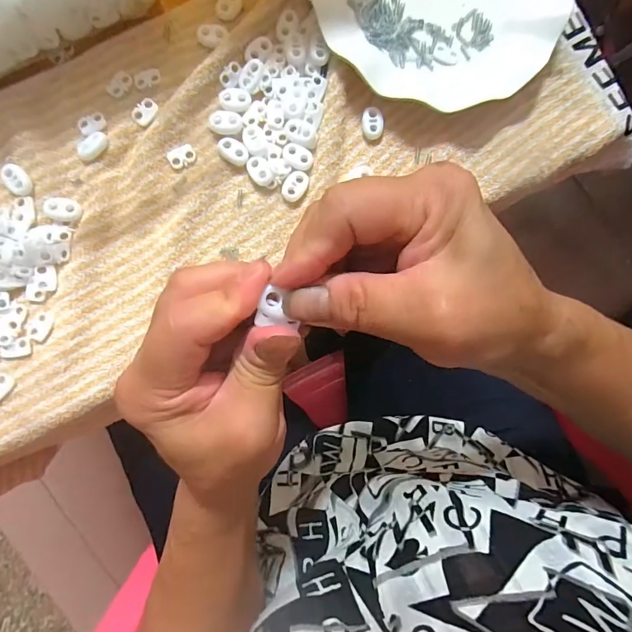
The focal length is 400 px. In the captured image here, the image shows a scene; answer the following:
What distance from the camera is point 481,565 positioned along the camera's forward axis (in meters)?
0.17

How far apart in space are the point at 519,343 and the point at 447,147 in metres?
0.20

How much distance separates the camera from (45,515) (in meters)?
0.73

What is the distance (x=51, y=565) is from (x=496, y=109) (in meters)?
0.97

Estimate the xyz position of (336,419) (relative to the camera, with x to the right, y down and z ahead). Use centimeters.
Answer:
(2.2, 11.3, 44.1)

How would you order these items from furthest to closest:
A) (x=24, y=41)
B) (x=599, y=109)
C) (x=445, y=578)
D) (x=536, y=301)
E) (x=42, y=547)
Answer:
(x=42, y=547) → (x=599, y=109) → (x=24, y=41) → (x=445, y=578) → (x=536, y=301)

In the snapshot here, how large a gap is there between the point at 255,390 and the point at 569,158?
30.2 cm

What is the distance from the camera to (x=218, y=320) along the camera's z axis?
0.492ft

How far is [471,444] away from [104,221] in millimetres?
321

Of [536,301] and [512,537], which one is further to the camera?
[512,537]

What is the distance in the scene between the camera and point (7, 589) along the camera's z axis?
720mm

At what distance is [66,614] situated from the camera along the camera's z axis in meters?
0.73

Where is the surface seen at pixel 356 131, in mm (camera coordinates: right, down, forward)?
(30, -135, 295)

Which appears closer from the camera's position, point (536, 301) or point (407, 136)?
point (536, 301)

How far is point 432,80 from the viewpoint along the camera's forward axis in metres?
0.29

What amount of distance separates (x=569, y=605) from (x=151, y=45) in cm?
39.1

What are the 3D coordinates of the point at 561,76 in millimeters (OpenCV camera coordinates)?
(188, -183, 309)

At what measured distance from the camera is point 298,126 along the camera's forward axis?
282 millimetres

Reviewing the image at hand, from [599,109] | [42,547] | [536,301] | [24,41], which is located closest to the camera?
[536,301]

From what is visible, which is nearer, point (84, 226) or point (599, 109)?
point (84, 226)

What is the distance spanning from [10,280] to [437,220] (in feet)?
0.89

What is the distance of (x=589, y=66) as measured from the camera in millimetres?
314

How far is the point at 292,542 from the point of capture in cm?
28.8
